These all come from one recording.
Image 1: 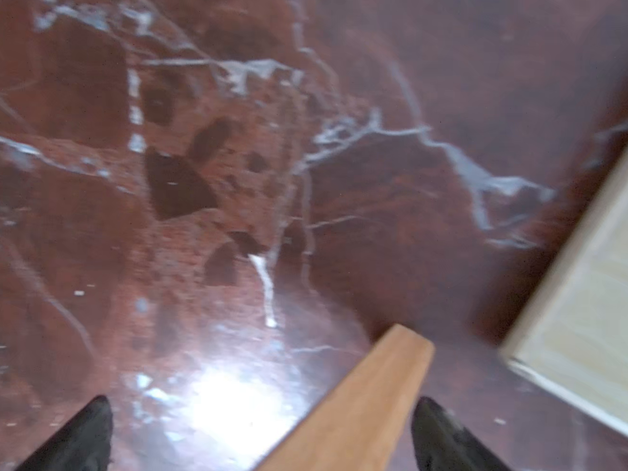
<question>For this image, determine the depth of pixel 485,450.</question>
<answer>Close to 82 mm.</answer>
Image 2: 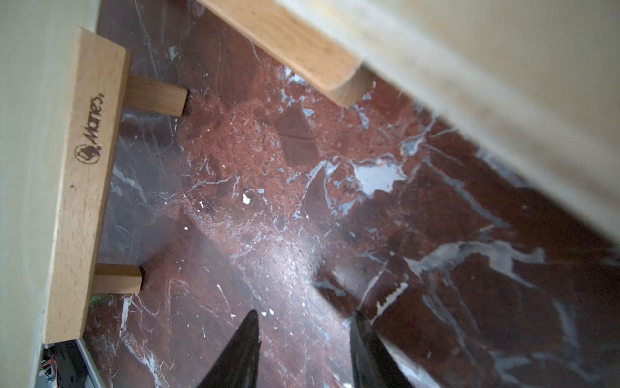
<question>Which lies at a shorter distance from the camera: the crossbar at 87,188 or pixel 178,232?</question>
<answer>Looks like the crossbar at 87,188.</answer>
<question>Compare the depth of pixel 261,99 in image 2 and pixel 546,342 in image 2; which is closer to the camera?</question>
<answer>I'd say pixel 546,342 in image 2.</answer>
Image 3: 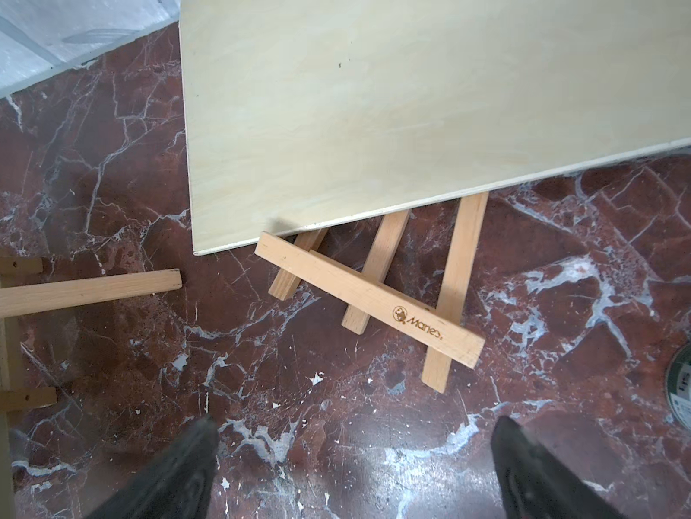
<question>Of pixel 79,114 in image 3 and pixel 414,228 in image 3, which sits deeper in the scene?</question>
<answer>Probably pixel 79,114 in image 3.</answer>
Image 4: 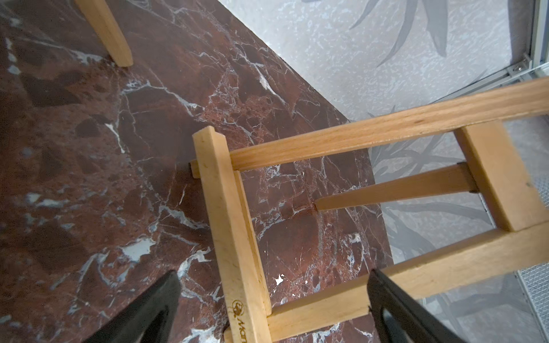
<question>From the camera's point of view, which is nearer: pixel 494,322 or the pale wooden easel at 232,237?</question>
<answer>Looks like the pale wooden easel at 232,237.</answer>
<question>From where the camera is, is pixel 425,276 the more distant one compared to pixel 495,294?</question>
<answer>No.</answer>
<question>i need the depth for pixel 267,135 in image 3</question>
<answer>Roughly 282 mm from the viewpoint.</answer>
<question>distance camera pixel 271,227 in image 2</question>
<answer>The depth is 127 mm.</answer>
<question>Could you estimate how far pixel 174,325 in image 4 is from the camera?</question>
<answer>155 mm from the camera.</answer>
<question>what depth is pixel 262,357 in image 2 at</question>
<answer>The depth is 134 mm.</answer>
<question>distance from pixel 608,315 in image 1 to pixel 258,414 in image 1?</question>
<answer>I get 117 mm.</answer>
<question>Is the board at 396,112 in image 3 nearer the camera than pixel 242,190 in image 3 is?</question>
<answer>Yes.</answer>
